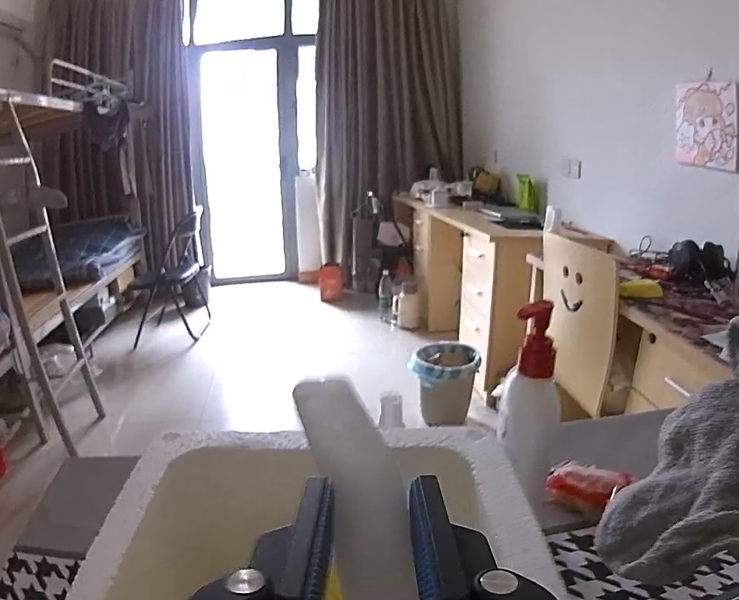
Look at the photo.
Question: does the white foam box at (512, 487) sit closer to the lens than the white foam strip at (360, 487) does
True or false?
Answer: False

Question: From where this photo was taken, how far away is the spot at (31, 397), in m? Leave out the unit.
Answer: 1.65

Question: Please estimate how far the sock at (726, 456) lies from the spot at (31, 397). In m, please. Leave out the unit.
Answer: 2.21

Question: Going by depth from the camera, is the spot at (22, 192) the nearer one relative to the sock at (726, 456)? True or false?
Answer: False

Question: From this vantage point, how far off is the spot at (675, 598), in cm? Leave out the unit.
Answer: 27

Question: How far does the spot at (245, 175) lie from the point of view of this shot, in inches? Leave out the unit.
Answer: 146

